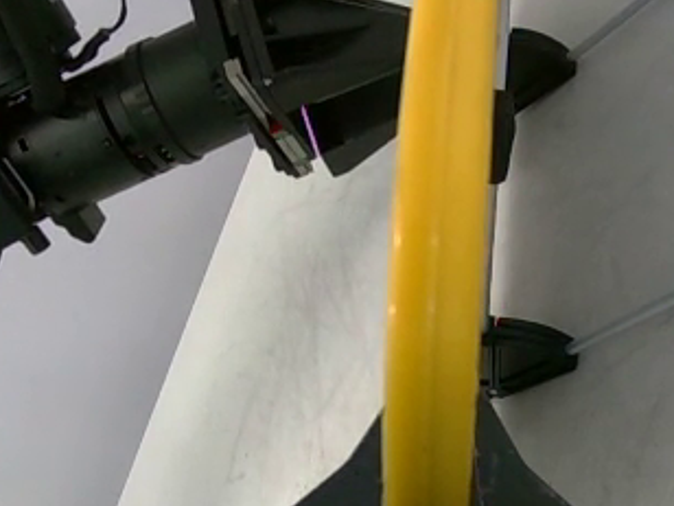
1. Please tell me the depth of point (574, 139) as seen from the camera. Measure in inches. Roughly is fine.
Around 15 in.
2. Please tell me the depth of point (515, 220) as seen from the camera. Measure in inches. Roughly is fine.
Around 15 in.
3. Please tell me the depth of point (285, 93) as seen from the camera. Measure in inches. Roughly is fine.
Around 14 in.
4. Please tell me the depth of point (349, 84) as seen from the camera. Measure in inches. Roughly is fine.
Around 14 in.
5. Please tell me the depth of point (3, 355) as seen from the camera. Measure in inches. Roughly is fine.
Around 32 in.
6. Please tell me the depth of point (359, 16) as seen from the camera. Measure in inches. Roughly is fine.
Around 15 in.
